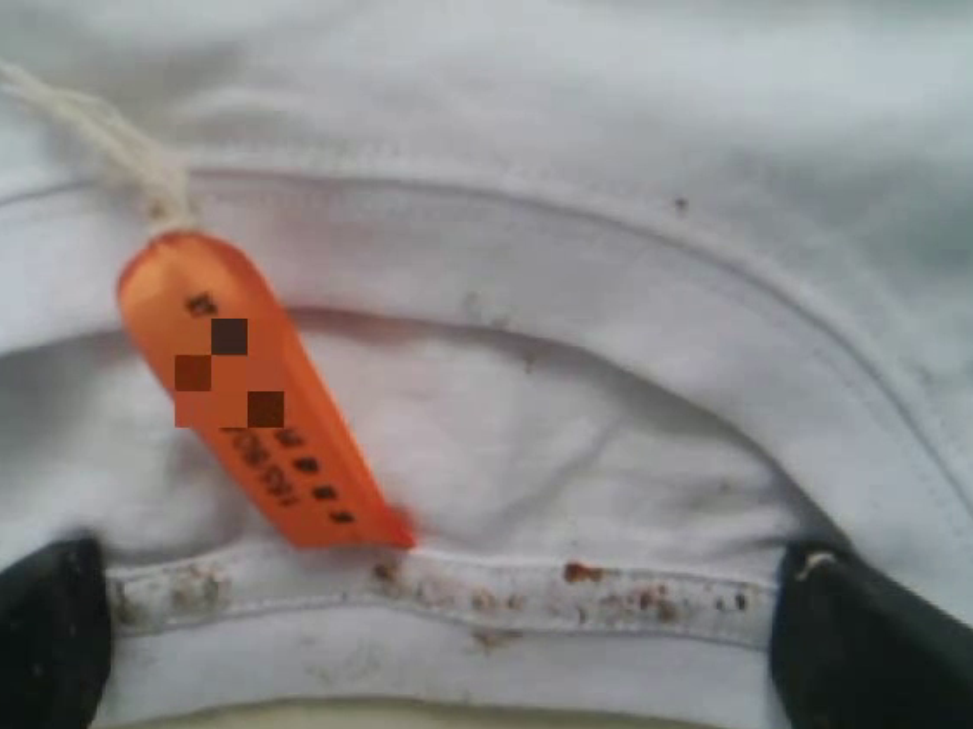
To blur out the orange neck tag located at (258, 399) for privacy, which half of the image can stay sharp, right or left?
Answer:
right
If the robot grabbed the orange neck tag located at (258, 399) when it meant to grab the ribbed collar located at (475, 606), did it err to the right or left?
Answer:
left
